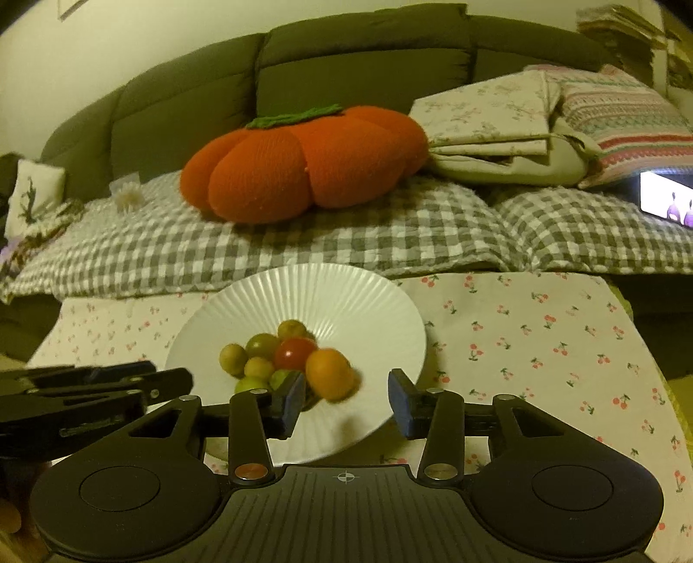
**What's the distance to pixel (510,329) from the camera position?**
roughly 27.2cm

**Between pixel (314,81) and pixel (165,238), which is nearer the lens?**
pixel (165,238)

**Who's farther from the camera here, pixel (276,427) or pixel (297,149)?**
pixel (297,149)

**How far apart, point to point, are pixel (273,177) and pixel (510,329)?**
roughly 28.6cm

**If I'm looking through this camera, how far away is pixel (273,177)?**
roughly 32.7cm

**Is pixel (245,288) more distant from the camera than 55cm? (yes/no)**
no

